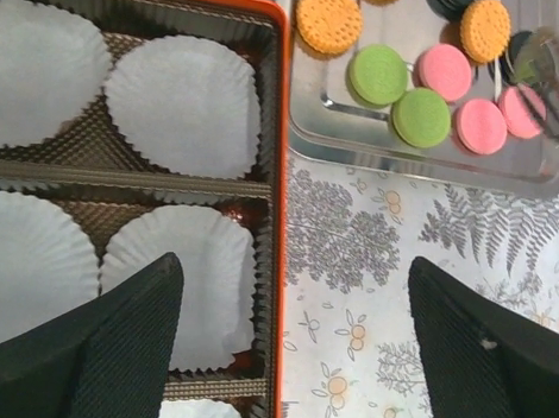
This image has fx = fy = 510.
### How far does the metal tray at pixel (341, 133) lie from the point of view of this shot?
35.8 centimetres.

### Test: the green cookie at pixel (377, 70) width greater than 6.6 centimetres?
No.

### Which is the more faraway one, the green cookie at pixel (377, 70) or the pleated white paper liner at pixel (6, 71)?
The green cookie.

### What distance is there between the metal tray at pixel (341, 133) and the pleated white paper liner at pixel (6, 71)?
20.7 centimetres.

